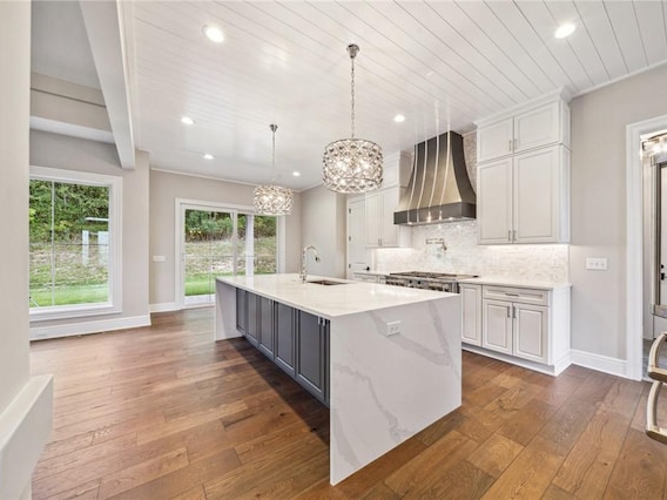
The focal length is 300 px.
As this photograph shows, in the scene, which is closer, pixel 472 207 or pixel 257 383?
pixel 257 383

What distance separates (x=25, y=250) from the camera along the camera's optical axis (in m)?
0.55

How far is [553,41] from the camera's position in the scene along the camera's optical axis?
85.4 inches

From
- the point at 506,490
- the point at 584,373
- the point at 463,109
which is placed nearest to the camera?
the point at 506,490

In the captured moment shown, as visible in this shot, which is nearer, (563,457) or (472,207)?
(563,457)

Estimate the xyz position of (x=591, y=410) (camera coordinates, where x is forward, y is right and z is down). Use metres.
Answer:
(2.11, 1.92, 1.19)

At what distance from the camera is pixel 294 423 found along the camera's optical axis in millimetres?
2086

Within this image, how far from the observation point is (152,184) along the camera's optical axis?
5807mm

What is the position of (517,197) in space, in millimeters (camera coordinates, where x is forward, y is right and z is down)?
(3118, 1995, -563)

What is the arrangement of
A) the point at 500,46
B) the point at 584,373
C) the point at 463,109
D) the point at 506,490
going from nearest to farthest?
1. the point at 506,490
2. the point at 500,46
3. the point at 584,373
4. the point at 463,109

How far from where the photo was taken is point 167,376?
2.87m

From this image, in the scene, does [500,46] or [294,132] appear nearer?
[500,46]

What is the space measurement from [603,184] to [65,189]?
21.1 ft

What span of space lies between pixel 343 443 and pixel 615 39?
338cm

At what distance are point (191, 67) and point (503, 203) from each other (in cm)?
333

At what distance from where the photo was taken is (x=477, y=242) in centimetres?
355

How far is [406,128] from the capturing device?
3796mm

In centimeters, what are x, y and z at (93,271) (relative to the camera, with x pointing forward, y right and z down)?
(453, -345, 31)

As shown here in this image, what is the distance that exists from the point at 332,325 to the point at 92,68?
3.39 meters

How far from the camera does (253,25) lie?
2.11 meters

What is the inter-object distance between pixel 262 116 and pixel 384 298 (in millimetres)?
2645

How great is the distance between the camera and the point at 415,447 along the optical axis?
1.79m

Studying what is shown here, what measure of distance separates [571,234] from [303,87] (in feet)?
9.98
